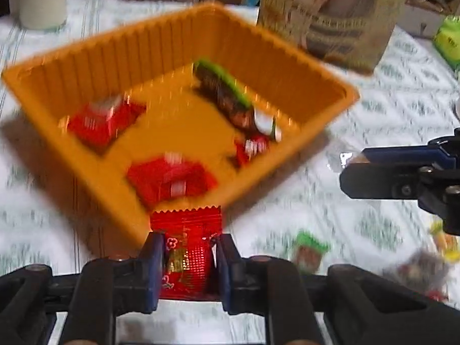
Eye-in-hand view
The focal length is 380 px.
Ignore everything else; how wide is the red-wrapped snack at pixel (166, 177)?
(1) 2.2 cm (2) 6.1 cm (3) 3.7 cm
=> 3
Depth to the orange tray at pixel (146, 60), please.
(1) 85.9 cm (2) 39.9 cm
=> 2
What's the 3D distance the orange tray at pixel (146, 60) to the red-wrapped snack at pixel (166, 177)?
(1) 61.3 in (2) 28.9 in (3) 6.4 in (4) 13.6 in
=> 3
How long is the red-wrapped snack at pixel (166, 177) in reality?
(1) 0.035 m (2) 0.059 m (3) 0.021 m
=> 2
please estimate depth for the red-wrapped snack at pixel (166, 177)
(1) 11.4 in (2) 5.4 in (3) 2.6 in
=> 1
